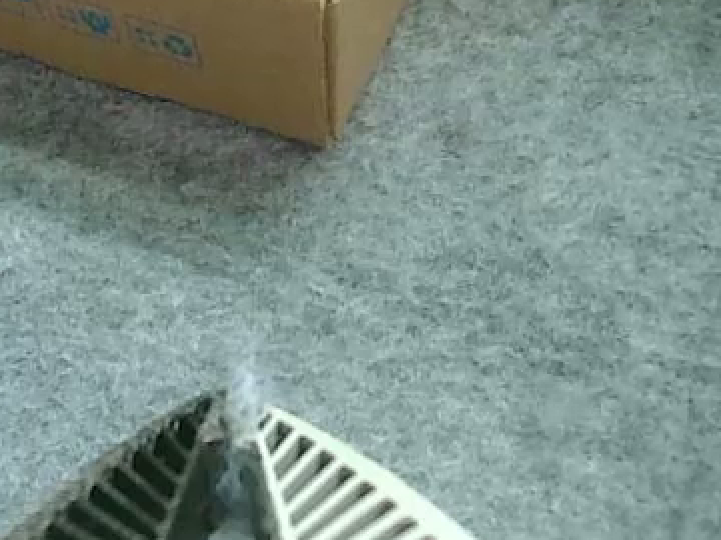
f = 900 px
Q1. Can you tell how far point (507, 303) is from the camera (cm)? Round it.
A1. Depth: 21 centimeters.

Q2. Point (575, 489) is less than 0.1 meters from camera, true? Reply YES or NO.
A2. NO.

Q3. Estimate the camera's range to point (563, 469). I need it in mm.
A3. It's roughly 193 millimeters from the lens.

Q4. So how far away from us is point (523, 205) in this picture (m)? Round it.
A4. 0.23 meters, roughly.

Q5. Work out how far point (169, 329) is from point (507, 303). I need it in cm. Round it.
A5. Straight line: 8 centimeters.

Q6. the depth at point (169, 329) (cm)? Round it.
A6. Point (169, 329) sits about 21 centimeters away.

